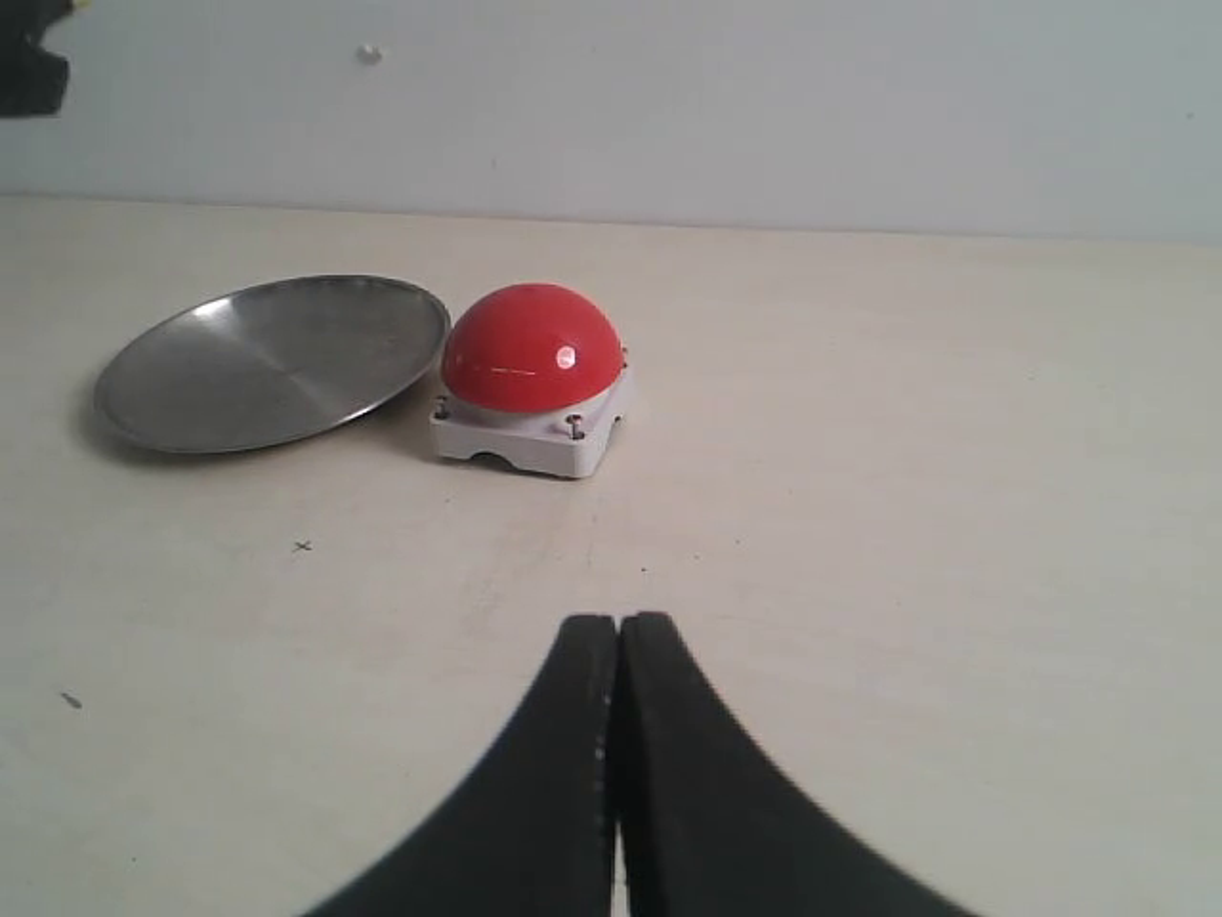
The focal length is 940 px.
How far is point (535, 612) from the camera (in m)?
0.374
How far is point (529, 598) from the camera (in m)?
0.381
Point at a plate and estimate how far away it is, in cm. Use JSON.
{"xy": [270, 363], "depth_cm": 57.5}
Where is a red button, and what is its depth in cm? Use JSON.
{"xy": [531, 348], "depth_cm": 43.6}
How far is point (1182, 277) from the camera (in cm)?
56.9
